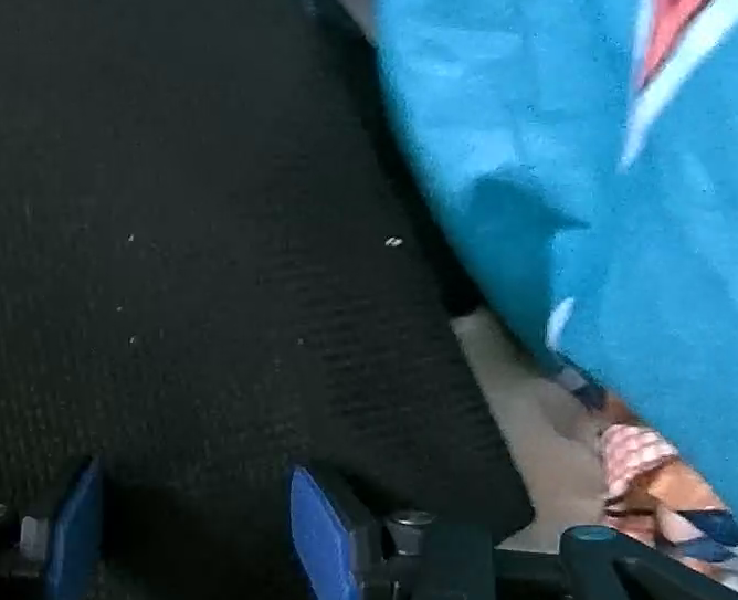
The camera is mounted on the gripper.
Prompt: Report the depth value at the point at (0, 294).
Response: 6.0 inches, roughly.

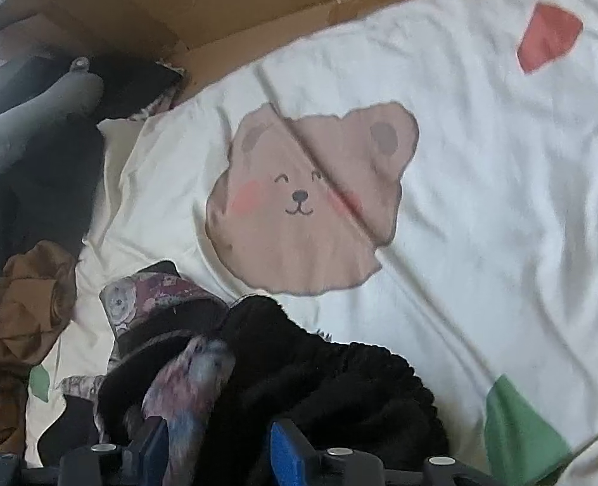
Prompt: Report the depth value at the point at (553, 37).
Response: 11.9 inches, roughly.

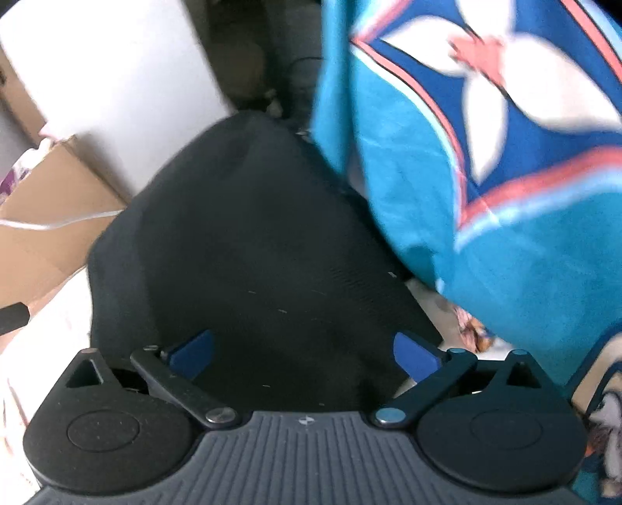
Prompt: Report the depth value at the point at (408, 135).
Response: 7.0 inches, roughly.

